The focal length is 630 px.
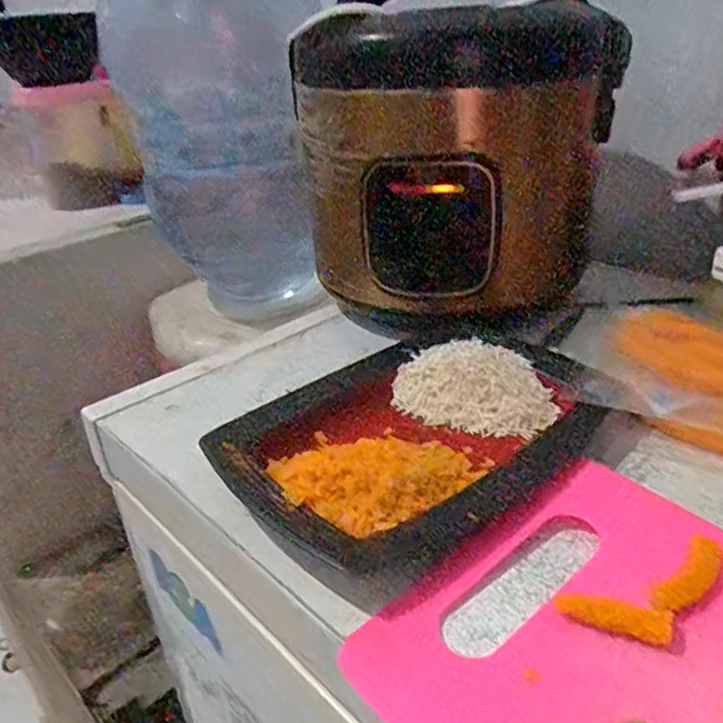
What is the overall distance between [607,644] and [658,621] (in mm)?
27

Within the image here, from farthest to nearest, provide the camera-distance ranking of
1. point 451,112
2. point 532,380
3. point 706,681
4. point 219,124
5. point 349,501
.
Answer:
point 219,124, point 451,112, point 532,380, point 349,501, point 706,681

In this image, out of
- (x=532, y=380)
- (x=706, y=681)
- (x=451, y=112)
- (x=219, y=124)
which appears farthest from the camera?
(x=219, y=124)

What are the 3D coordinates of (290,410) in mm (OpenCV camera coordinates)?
(-48, 33, 425)

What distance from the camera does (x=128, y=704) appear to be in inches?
32.88

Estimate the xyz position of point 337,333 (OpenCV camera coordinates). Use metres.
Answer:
(-0.022, -0.026, 0.584)

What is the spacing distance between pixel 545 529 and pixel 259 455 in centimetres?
17.3

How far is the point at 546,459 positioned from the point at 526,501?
0.037 meters

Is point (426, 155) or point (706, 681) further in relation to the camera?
point (426, 155)

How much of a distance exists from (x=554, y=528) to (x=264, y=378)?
0.958ft

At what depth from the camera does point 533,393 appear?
431 millimetres

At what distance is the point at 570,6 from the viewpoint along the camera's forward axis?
494 millimetres

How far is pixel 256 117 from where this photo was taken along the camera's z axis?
2.965 ft

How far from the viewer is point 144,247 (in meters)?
0.898

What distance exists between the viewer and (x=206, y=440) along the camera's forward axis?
0.390 metres

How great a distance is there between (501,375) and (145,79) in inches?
19.78

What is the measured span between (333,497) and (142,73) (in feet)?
1.762

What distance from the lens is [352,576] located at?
0.309m

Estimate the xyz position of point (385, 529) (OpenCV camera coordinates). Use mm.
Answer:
(12, 87, 325)

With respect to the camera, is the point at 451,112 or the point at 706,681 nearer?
the point at 706,681

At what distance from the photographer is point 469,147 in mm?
499

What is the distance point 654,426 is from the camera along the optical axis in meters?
0.393

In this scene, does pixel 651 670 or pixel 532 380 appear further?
pixel 532 380
